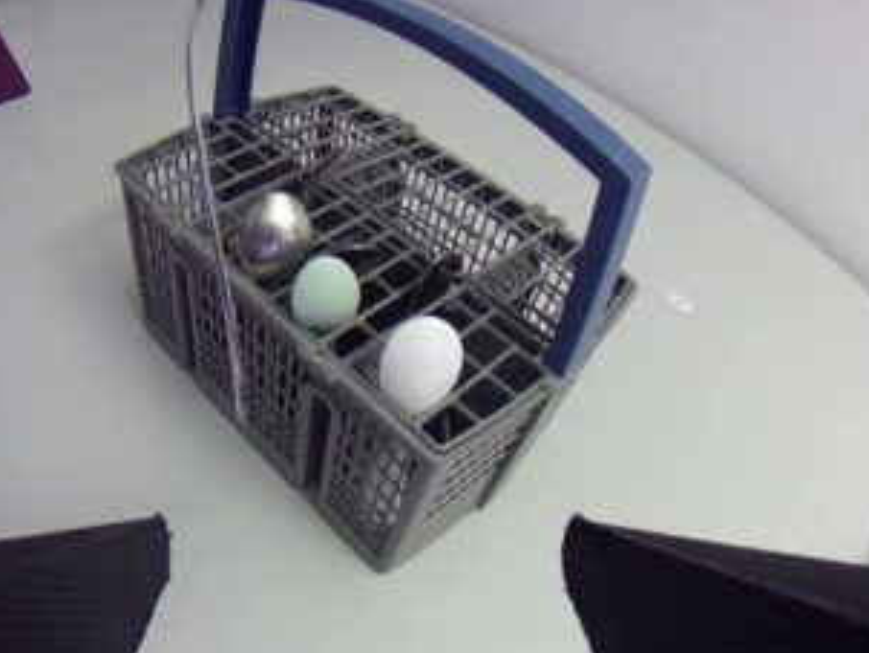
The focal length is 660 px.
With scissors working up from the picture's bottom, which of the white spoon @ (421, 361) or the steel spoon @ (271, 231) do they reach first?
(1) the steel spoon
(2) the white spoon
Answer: (2)
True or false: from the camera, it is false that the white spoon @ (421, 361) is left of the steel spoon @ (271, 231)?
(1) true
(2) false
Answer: (1)
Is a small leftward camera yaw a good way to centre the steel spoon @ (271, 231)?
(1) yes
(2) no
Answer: (1)
